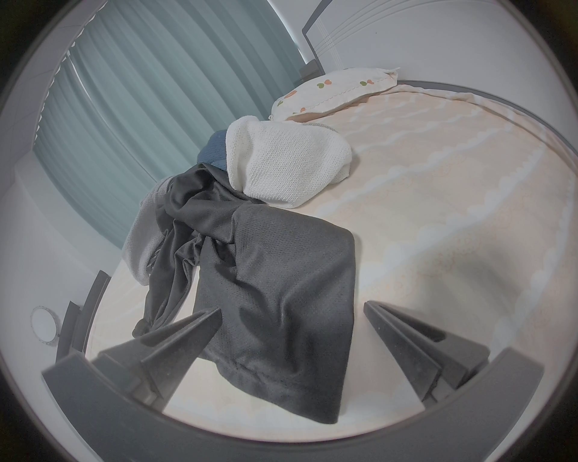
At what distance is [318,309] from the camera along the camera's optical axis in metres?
0.09

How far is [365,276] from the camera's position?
0.09 m

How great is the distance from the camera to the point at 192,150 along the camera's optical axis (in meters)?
1.17

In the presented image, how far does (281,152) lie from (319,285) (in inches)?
5.07

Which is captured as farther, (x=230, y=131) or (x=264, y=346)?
(x=230, y=131)

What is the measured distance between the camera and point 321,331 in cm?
8.1

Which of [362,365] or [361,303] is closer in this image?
[362,365]

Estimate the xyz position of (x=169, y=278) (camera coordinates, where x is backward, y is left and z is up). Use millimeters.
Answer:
(-183, 169, -67)

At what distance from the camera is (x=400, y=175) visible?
129 millimetres

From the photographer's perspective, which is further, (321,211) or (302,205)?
(302,205)

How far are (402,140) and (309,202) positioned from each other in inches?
6.25

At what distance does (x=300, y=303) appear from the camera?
0.10 m

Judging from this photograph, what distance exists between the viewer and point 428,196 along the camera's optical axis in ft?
0.33

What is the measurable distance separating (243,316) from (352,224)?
4.35 inches

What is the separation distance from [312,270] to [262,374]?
76 mm

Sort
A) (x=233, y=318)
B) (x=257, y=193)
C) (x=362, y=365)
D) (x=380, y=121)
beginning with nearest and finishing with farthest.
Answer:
(x=362, y=365) < (x=233, y=318) < (x=257, y=193) < (x=380, y=121)

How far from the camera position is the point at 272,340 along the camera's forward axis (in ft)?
0.28

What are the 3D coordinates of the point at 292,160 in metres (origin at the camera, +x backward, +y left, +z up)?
(-0.151, -0.005, 0.072)

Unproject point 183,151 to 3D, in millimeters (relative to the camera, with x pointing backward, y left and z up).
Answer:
(-1147, 944, 715)

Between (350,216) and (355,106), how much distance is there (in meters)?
0.43

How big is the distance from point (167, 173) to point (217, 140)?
1.54 m

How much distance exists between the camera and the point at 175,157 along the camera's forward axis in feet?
3.80

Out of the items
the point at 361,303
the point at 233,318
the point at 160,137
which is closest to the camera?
the point at 361,303
